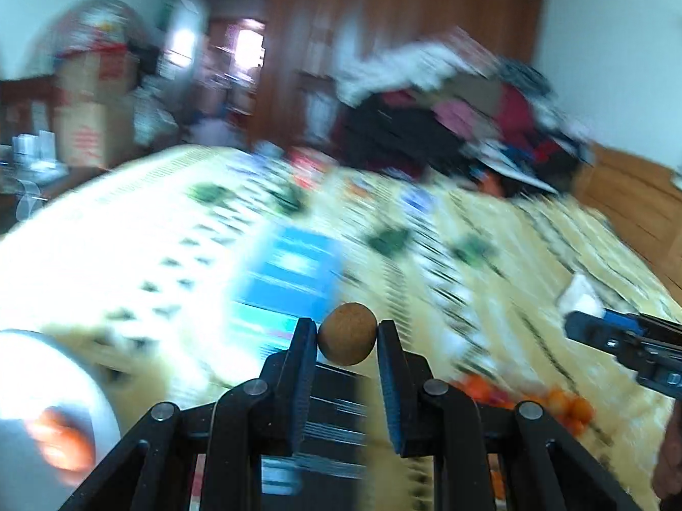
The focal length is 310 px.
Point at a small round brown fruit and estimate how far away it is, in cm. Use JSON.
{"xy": [346, 336], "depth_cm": 10.8}
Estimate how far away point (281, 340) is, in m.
0.250
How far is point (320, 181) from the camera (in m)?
0.976
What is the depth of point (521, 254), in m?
0.880
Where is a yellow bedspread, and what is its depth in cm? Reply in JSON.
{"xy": [128, 230], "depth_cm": 51.3}
